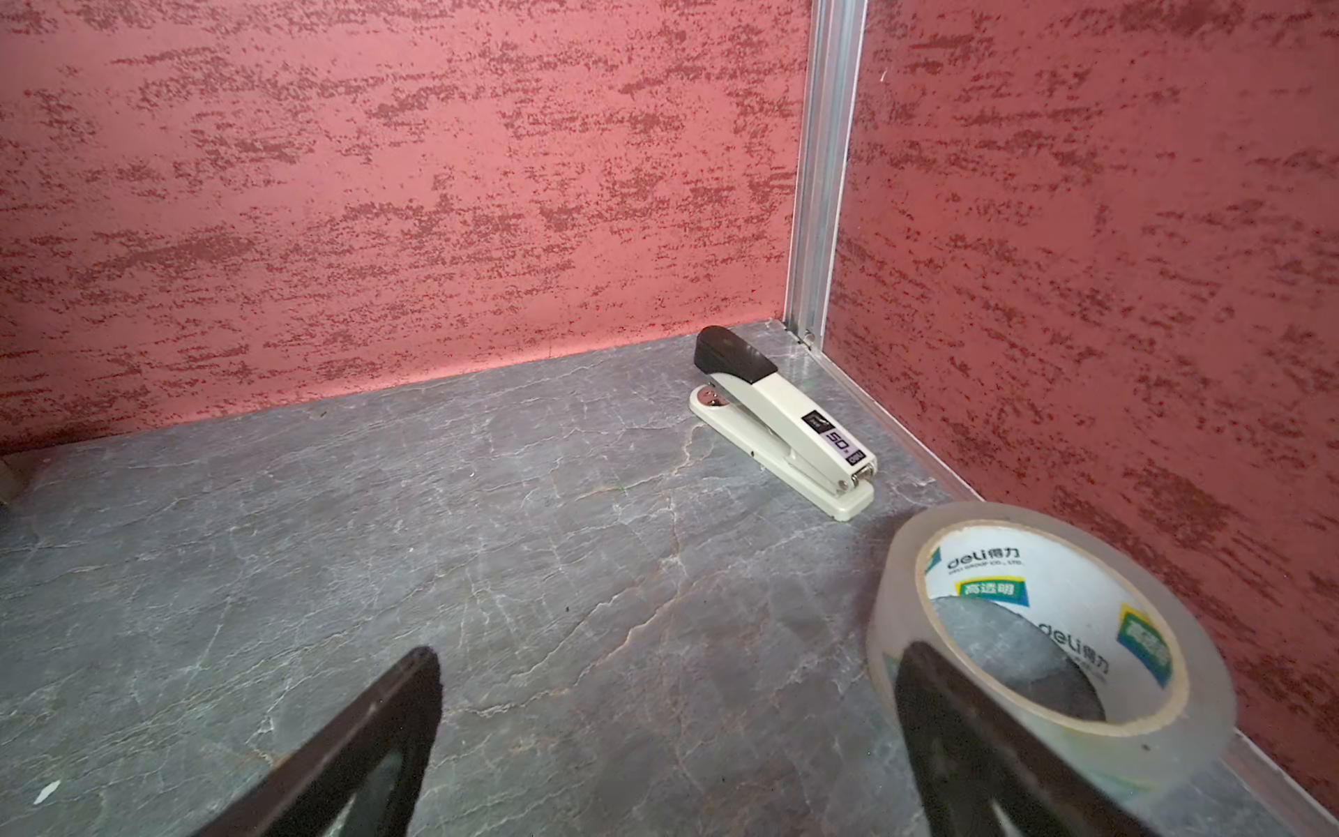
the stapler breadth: 5 cm
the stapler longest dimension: 15 cm
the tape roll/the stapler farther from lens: the stapler
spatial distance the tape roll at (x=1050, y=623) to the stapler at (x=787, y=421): 15 cm
